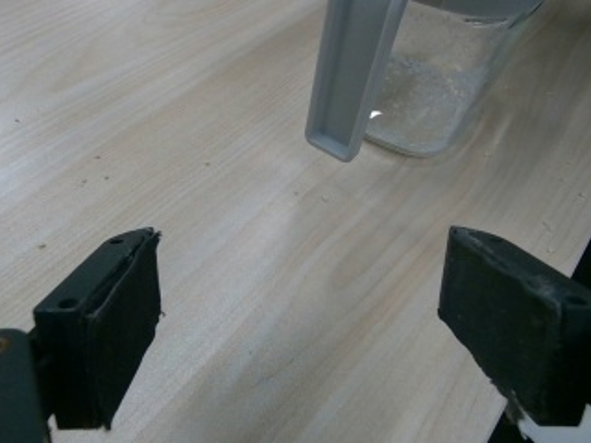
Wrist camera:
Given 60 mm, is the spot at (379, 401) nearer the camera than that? no
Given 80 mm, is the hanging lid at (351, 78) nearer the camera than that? no
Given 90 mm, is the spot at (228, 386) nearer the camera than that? no
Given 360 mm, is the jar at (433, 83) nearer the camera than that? yes
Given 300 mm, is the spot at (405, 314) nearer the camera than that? yes
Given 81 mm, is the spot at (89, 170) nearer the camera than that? no
